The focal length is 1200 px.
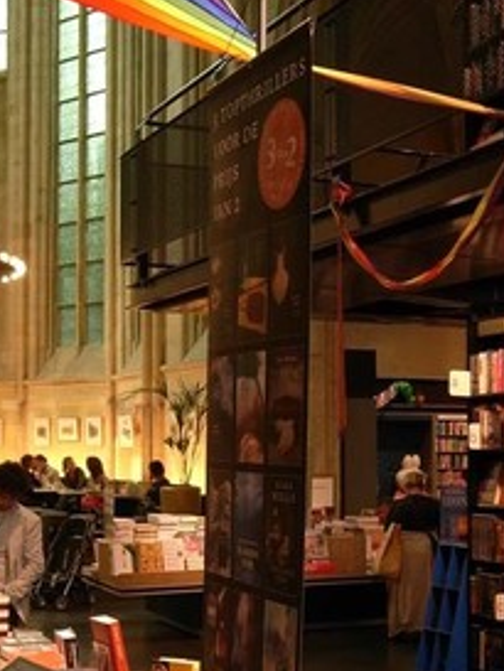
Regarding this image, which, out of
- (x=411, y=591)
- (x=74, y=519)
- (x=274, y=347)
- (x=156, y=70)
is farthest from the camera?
(x=156, y=70)

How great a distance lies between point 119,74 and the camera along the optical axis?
2308 cm

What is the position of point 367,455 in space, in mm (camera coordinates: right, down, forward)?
(1315, 1380, 13692)

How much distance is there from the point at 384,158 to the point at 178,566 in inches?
223

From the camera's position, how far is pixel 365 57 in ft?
29.5

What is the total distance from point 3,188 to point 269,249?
23697 mm

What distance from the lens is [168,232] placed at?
395 inches

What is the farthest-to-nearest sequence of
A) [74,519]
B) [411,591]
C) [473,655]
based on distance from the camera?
[74,519] → [411,591] → [473,655]

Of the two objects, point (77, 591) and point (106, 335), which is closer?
point (77, 591)

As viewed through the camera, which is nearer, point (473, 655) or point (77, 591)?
point (473, 655)

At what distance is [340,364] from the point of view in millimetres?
3304

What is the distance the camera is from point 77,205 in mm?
24123

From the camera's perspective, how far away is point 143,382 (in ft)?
68.1

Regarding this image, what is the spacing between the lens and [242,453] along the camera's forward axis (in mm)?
2697

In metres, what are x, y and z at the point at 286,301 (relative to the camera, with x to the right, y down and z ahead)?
(0.07, -0.07, 2.50)

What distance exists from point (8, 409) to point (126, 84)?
703 centimetres

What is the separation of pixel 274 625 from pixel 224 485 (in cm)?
41

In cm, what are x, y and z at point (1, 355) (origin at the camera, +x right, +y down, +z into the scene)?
(-528, 42, 2493)

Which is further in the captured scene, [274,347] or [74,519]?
[74,519]

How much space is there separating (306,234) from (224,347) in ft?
1.54

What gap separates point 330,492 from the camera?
12.5 m

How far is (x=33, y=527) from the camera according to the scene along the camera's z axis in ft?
19.1

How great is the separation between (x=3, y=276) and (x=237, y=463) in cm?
1443
